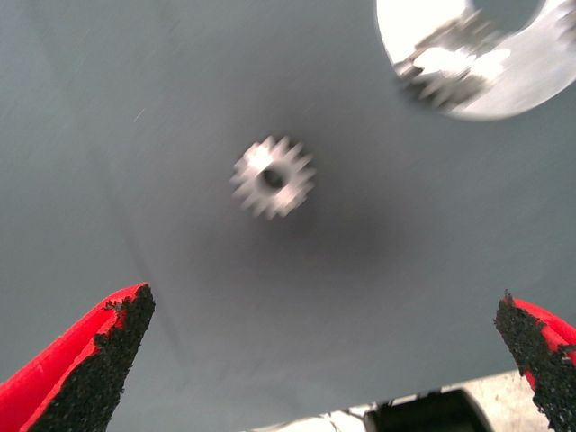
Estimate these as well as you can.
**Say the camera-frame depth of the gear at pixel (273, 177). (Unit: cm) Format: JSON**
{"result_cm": 19.8}

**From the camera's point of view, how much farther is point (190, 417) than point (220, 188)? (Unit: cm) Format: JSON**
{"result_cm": 6.7}

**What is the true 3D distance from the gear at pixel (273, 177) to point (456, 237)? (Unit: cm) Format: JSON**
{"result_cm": 13.9}

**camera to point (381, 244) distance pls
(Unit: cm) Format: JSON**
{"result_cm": 24.2}

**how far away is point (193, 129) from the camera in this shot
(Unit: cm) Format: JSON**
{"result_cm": 20.3}

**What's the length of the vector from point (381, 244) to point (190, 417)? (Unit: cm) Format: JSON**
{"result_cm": 20.8}

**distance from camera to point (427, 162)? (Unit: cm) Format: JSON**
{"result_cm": 22.3}

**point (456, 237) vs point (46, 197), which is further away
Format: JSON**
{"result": "point (456, 237)"}

